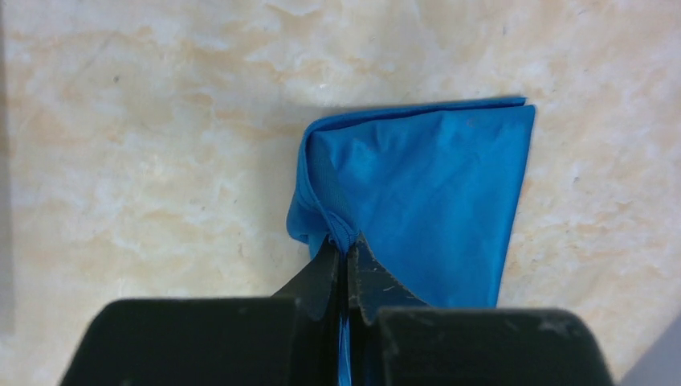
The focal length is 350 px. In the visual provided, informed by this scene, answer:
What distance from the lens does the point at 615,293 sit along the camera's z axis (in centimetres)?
40.6

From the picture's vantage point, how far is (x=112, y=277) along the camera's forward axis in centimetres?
20.1

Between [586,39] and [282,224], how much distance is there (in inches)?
9.54

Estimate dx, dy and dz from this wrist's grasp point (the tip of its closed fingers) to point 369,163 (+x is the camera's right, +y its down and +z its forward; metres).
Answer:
(0.015, -0.038, 0.072)

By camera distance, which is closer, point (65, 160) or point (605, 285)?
point (65, 160)

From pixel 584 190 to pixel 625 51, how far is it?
0.378ft

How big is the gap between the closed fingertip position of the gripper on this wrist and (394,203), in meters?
0.098

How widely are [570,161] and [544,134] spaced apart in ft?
0.149

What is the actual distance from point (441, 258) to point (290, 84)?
176mm

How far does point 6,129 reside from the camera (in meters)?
0.155

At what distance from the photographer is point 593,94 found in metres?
0.261

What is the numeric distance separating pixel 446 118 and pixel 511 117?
0.053 metres

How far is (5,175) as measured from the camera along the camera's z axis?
0.163m

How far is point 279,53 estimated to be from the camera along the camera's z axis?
0.179 metres

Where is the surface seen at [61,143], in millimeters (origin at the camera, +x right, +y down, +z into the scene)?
(-137, -24, 164)

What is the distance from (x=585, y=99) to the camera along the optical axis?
10.23 inches

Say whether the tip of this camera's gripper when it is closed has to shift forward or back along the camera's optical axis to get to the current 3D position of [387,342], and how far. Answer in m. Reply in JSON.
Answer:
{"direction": "back", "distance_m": 0.117}

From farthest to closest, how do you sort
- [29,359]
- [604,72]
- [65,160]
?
[604,72] > [29,359] > [65,160]

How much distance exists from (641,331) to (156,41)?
2.119 feet

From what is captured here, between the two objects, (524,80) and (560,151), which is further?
(560,151)

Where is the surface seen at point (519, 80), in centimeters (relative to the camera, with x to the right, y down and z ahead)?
(11.8, -7.6, 23.4)

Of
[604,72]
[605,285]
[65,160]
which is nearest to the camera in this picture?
[65,160]

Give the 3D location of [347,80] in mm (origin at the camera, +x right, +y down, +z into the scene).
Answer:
(1, -64, 196)

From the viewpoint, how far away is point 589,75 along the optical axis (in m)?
0.252

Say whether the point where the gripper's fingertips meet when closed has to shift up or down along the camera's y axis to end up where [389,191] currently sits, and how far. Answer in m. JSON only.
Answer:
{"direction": "up", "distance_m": 0.020}

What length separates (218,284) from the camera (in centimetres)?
22.7

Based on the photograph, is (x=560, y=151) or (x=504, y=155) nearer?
(x=504, y=155)
